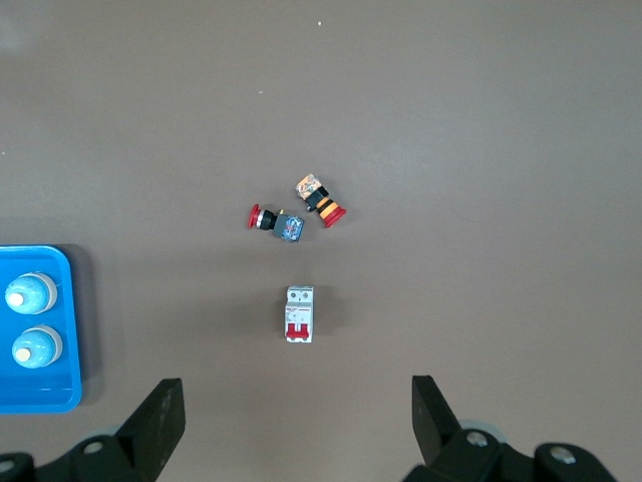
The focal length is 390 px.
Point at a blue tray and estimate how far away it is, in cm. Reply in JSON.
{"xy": [50, 389], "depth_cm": 62.2}
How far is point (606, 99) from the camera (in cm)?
54.8
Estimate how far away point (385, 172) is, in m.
0.571
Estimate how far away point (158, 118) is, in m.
0.573
